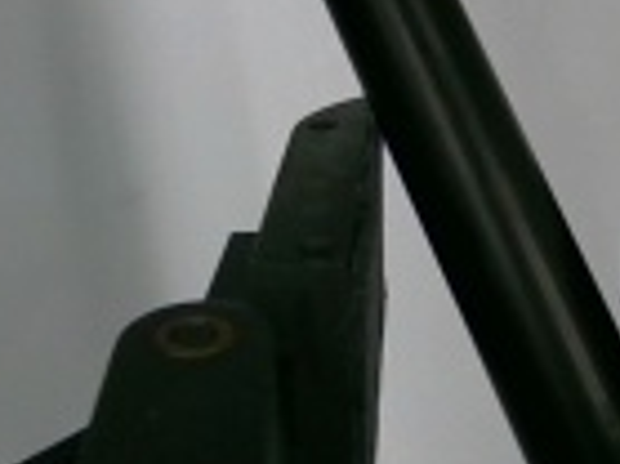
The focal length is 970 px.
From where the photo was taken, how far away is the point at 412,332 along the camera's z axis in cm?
19.9

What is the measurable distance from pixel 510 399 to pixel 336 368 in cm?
1.8

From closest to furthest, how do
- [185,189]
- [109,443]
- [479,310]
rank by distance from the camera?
[109,443] < [479,310] < [185,189]

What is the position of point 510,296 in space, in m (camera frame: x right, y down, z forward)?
(0.017, 0.005, 0.083)

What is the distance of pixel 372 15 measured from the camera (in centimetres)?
9.0

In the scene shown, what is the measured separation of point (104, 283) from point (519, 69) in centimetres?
9.9

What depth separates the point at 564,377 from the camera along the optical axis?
8.1 cm

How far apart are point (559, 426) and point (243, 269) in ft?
0.10

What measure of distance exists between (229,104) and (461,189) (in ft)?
0.39

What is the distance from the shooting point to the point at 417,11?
8.9 centimetres

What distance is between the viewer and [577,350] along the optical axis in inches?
3.18

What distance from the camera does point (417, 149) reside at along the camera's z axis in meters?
0.09

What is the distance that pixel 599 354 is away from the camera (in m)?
0.08

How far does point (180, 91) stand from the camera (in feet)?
0.65

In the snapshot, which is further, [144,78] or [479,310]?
[144,78]

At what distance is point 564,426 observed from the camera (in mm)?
81

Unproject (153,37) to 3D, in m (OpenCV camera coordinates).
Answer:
(-0.031, -0.039, 0.198)

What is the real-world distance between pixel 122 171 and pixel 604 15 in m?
0.12

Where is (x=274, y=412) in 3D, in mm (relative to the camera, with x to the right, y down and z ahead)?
(-2, 11, 65)

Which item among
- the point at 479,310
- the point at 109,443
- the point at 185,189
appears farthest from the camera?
the point at 185,189

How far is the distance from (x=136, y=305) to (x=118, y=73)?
0.05 metres

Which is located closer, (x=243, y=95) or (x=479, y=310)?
(x=479, y=310)
